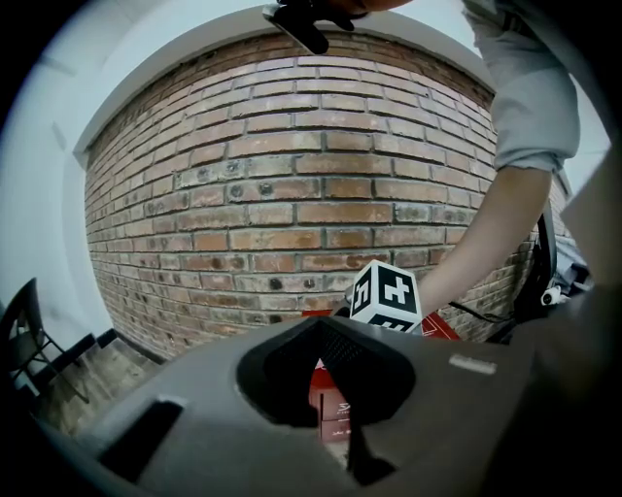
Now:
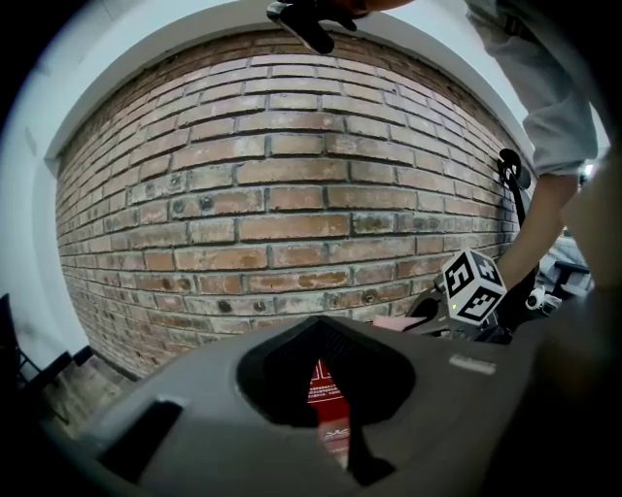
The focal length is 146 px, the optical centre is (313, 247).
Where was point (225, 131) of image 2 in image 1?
[283, 125]
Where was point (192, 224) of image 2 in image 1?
[251, 207]
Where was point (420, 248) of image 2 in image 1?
[449, 237]
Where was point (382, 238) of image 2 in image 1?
[418, 226]
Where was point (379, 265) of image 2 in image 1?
[415, 250]
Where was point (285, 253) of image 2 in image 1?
[337, 236]
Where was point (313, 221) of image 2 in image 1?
[362, 209]
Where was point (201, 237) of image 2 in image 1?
[260, 219]
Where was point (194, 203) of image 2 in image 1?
[254, 188]
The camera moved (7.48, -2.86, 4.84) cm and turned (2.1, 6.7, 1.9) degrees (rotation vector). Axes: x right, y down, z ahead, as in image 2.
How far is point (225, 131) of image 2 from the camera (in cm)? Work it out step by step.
Match in image 1: (283, 125)
Lens distortion: too large to triangulate
Depth ≈ 24.5 cm
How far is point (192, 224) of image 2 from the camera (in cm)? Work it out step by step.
Match in image 1: (251, 207)
Lens distortion: too large to triangulate
Depth ≈ 26.9 cm
